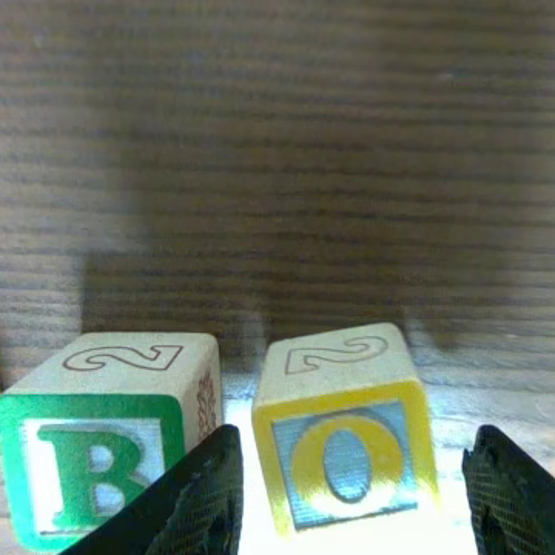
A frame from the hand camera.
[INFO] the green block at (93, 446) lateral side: left
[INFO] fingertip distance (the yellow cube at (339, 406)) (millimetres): 16
